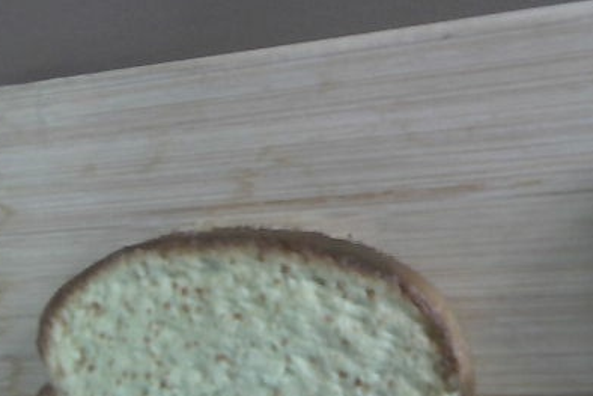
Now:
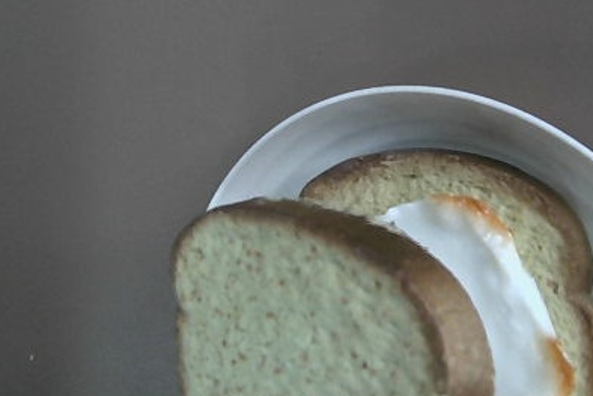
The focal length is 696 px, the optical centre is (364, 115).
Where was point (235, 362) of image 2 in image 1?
moved
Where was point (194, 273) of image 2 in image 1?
moved
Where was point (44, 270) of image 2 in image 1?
out of view
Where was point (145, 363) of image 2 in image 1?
out of view
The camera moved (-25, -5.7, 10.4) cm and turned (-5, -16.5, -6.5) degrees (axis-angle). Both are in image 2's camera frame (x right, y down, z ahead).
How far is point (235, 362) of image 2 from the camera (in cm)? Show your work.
Match in image 1: it moved, so can't triangulate
Depth by eye ≈ 17.1 cm
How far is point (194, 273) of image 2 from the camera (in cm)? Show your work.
Match in image 1: it moved, so can't triangulate
Depth by eye ≈ 17.8 cm
